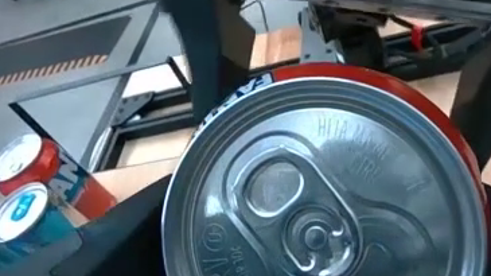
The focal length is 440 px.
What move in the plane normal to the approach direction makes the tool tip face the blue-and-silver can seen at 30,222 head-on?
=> Left 197 millimeters and down 127 millimeters
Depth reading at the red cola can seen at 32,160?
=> Around 399 millimeters
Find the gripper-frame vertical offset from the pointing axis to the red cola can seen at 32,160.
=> Down 118 millimeters
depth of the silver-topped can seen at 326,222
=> Around 78 millimeters
